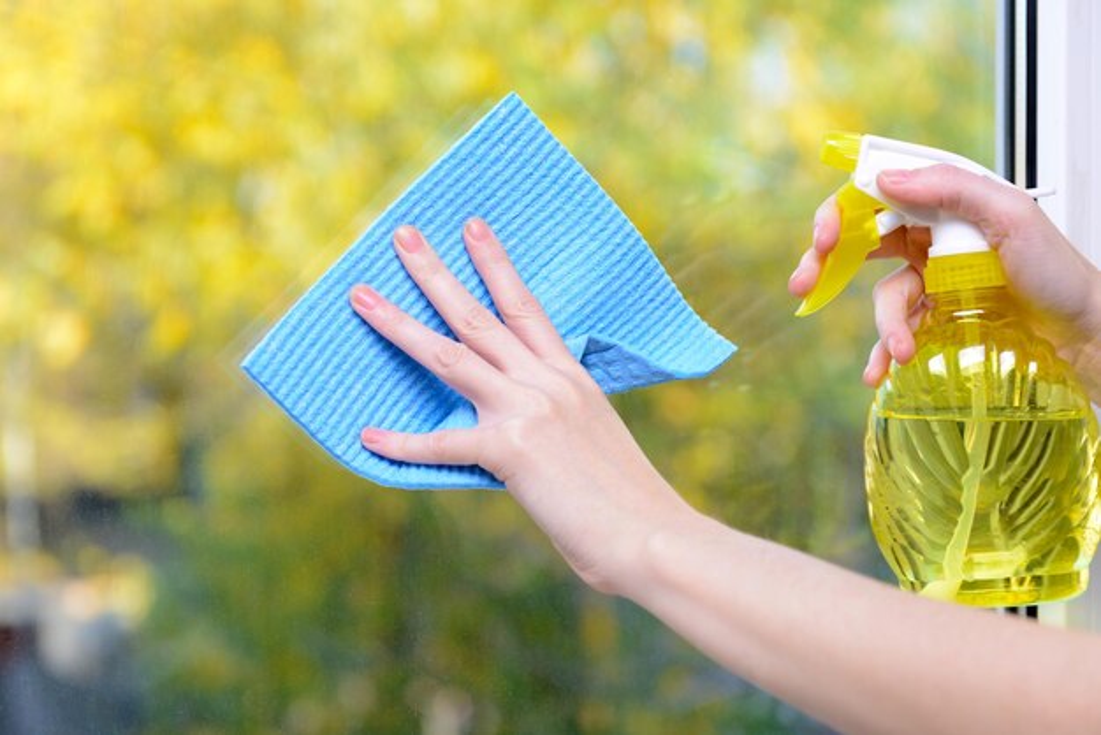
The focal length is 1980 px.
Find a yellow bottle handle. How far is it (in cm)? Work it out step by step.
Position in the image: (846, 245)
Edge pixels: (808, 315), (866, 194)
Size in pixels = sqrt((866 - 808)^2 + (315 - 194)^2) = 134 px
Physical size: about 6.0 cm
Depth = focal length * physical size / size in pixels = 1980 * 6.0 / 134 = 88.7 cm
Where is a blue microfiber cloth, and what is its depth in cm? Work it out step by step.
Position in the image: (546, 257)
Edge pixels: (264, 387), (637, 232)
Size in pixels = sqrt((637 - 264)^2 + (387 - 232)^2) = 404 px
Physical size: about 16.3 cm
Depth = focal length * physical size / size in pixels = 1980 * 16.3 / 404 = 79.9 cm
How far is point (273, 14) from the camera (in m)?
0.88
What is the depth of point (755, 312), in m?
1.00
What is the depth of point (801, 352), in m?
1.01
